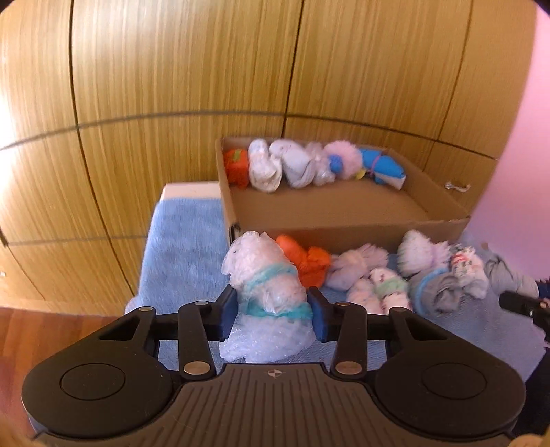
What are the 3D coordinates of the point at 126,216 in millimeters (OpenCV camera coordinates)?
(-273, -24, 409)

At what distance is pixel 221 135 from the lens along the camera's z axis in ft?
1.191

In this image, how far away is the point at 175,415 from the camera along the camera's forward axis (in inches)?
1.62

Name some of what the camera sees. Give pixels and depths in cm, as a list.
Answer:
- open brown cardboard box (329, 209): 31.9 cm
- blue terry towel (182, 248): 24.2 cm
- light-blue cuff (425, 281): 19.6 cm

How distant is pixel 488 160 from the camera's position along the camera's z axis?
0.516 meters

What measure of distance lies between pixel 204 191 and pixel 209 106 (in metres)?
0.126

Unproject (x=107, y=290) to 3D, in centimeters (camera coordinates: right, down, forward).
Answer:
(-42.1, 15.0, 52.3)

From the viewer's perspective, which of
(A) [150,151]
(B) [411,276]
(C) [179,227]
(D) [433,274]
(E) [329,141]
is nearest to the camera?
(D) [433,274]

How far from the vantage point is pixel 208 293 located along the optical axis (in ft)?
0.687

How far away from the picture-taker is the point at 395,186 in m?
0.374

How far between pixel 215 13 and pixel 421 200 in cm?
40.6

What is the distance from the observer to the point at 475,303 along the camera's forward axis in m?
0.230

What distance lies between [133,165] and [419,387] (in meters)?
0.427

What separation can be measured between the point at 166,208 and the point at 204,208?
0.046 meters

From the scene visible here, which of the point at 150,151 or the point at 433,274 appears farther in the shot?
the point at 150,151

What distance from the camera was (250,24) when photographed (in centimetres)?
25.9

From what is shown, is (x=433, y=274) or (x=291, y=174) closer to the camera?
(x=433, y=274)

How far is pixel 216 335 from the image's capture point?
9.3cm
